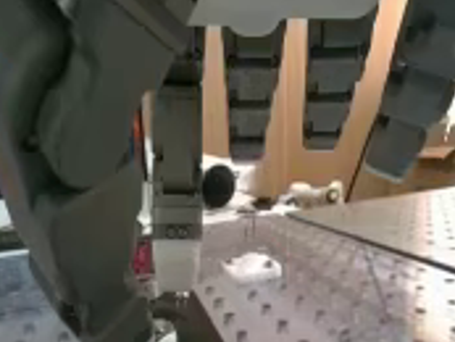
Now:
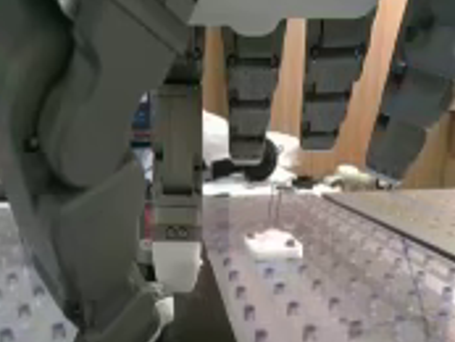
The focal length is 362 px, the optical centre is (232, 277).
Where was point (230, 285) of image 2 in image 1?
[218, 312]
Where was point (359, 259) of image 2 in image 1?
[333, 271]
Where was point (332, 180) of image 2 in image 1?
[286, 199]
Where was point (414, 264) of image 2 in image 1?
[385, 269]
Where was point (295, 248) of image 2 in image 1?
[274, 268]
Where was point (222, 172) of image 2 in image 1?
hidden
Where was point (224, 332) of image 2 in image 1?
out of view
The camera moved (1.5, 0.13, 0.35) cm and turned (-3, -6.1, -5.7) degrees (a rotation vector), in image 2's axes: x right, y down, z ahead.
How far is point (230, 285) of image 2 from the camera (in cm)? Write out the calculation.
In image 1: (218, 312)
Lens distortion: small, but non-square pixels can throw off triangulation
Depth ~ 22.7 cm
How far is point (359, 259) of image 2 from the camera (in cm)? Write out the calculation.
In image 1: (333, 271)
Lens distortion: small
Corrected for the turn = (333, 271) rotated by (3, 6.1, 5.7) degrees = (377, 264)
Shift in x = 377 - 359 = 18 px
Pixels from centre = 377 - 232 = 145 px
Depth = (focal length * move right - pixels from centre * move ahead) / shift = (362 * 1.5 - 145 * 0.35) / 18 = (543 - 50.75) / 18 = 492.25 / 18 = 27.3 cm
